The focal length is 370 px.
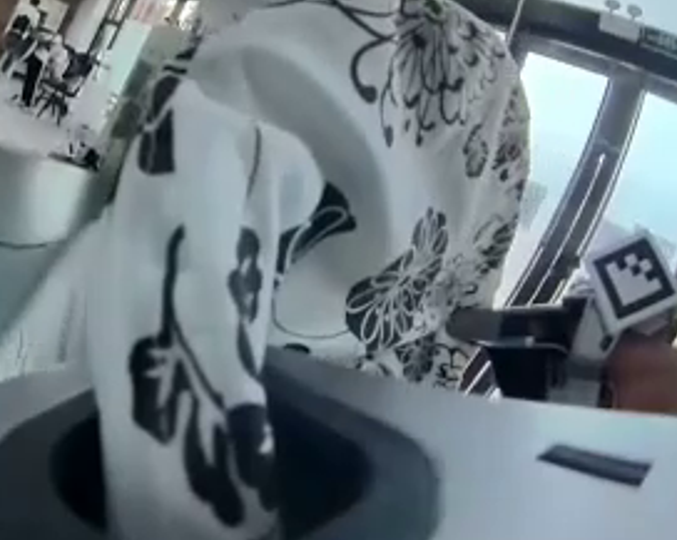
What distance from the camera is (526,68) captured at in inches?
97.69

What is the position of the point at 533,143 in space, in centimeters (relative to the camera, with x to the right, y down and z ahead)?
(135.7, -76.9, 249.7)

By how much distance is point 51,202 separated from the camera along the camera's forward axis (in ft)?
5.971

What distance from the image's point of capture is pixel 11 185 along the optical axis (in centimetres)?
164.2

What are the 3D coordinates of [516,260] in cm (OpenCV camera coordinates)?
(115.4, -2.8, 255.4)

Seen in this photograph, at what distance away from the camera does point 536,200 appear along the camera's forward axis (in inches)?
98.49

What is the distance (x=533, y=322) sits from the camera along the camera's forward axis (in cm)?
30.9

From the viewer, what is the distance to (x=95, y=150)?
10.484ft

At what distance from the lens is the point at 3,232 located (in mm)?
1250

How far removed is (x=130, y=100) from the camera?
2.979 meters

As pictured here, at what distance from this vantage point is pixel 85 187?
239.0 cm
